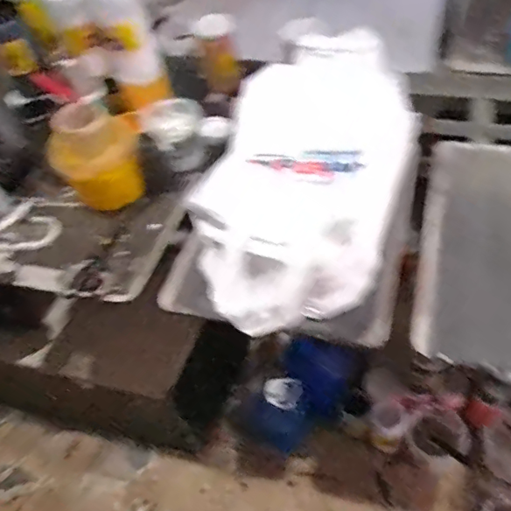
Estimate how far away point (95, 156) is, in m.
0.932
